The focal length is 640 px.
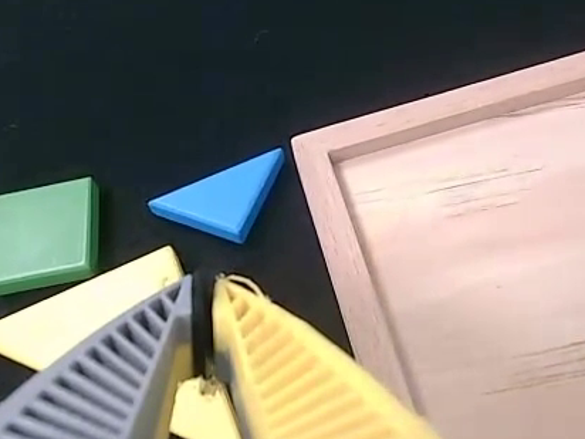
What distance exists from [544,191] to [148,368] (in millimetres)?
135

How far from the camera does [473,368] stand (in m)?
0.172

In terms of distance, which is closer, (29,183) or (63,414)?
(63,414)

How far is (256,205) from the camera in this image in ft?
0.649

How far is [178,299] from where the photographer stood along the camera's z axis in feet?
0.396

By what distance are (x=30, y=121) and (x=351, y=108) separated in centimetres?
11.9

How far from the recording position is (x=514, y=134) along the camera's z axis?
202 millimetres

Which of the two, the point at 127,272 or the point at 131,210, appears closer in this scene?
the point at 127,272

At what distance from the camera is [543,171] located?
0.641ft

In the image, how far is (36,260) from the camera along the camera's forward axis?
194mm

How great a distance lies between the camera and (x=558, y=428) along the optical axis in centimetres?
16.4

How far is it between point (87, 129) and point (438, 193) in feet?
0.406

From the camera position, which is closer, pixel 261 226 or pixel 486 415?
pixel 486 415

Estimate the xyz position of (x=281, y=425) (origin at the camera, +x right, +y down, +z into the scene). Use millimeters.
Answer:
(-2, 28, 91)

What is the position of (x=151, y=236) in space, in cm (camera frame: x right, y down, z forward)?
(-4.5, 0.6, 20.4)

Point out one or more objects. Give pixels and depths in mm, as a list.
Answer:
- green square (44, 233): 198 mm
- yellow triangle (84, 311): 184 mm
- blue triangle (226, 196): 200 mm

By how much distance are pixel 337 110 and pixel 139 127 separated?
0.070m

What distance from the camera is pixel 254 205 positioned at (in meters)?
0.198
